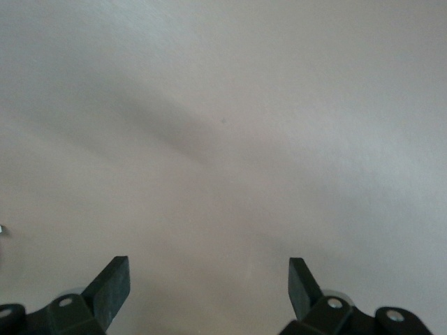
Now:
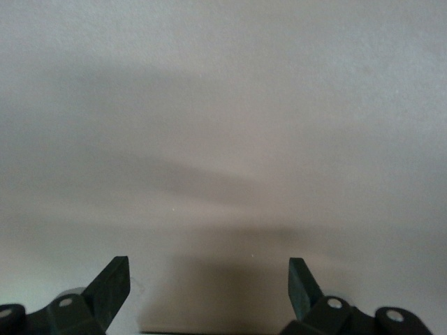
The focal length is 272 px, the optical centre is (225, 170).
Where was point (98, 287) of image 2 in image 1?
on the gripper
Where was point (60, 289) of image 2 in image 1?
out of view
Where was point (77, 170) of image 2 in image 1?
[134, 288]
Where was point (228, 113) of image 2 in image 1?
[267, 293]
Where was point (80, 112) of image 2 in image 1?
[158, 255]
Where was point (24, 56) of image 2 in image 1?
[131, 206]
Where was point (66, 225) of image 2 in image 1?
hidden
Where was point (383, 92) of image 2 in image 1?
hidden
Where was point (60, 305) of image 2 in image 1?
on the gripper
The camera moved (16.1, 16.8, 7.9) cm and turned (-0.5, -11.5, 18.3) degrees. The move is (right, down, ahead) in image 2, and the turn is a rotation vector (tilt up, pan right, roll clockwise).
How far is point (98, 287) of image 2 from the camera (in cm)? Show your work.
In image 1: it moves with the camera, so can't triangulate
Depth by eye ~ 11.6 cm
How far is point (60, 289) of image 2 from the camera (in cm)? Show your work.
In image 1: out of view, so can't triangulate
Depth by eye ~ 34.4 cm
